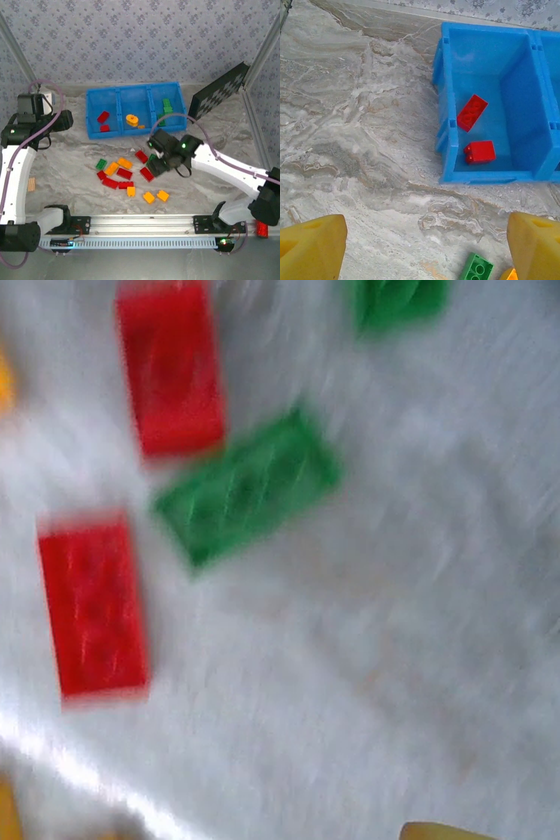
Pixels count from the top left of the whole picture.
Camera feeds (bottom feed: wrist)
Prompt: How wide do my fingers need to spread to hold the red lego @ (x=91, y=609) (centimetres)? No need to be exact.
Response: Approximately 3 centimetres

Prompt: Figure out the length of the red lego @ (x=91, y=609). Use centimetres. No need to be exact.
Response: Approximately 6 centimetres

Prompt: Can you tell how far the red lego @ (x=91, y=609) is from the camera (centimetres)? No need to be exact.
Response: Approximately 21 centimetres

